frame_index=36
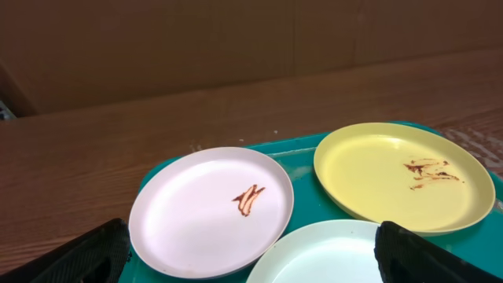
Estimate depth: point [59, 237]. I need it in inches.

Roughly 12.0 inches

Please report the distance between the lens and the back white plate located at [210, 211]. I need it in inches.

Roughly 11.9 inches

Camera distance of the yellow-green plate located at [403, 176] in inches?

Roughly 12.4 inches

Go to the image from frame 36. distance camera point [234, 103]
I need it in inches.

Roughly 21.0 inches

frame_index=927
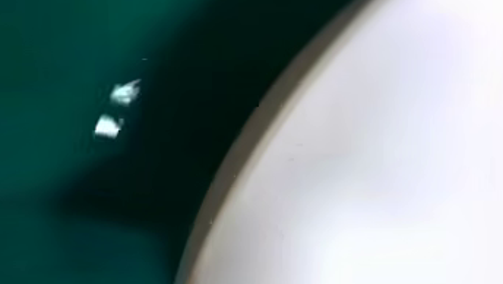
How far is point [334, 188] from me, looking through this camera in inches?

Roughly 4.8 inches

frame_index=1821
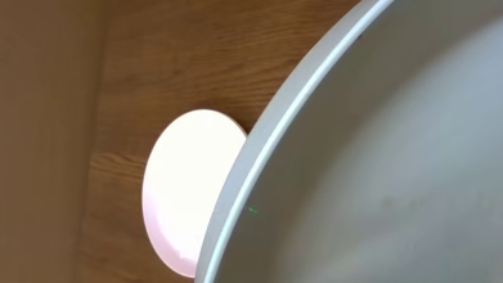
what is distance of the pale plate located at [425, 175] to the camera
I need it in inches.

Roughly 5.2 inches

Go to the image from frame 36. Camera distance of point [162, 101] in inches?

Roughly 23.0 inches

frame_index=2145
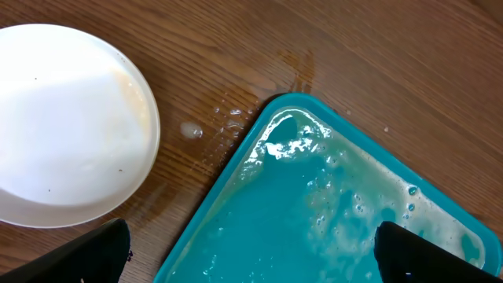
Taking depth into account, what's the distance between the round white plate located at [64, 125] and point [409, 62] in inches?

Roughly 16.6 inches

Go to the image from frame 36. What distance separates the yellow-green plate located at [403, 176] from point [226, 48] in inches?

Roughly 17.1 inches

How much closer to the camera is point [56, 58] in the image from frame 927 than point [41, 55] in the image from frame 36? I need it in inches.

18.0 inches

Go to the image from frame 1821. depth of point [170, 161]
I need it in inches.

Roughly 20.3 inches

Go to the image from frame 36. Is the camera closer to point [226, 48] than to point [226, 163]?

No

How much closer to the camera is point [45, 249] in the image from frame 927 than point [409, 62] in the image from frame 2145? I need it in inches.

9.3 inches

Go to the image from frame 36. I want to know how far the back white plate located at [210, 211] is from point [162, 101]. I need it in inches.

Roughly 14.5 inches

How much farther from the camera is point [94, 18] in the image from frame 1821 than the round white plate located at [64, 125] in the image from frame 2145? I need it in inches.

16.4 inches

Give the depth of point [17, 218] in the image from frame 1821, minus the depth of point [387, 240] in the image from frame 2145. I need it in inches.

19.7 inches

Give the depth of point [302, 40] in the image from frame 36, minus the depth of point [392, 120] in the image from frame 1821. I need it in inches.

17.8 inches

